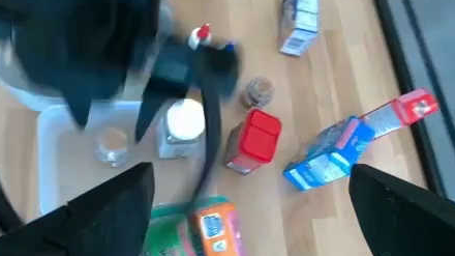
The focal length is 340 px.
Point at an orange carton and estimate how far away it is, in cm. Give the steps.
Pixel: (219, 247)
Edge pixels: (197, 251), (241, 240)
Size in pixels = sqrt((241 - 197)**2 + (251 - 240)**2) = 45 px
Actual size ~ 4.3 cm
Depth = focal length * actual size / size in pixels = 340 * 4.3 / 45 = 32.5 cm
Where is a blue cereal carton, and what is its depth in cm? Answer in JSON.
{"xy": [321, 164], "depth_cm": 41.6}
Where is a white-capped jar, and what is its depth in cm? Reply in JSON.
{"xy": [180, 128], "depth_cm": 36.7}
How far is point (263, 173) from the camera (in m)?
0.496
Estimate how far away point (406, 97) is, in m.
0.468
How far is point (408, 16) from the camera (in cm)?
214.6
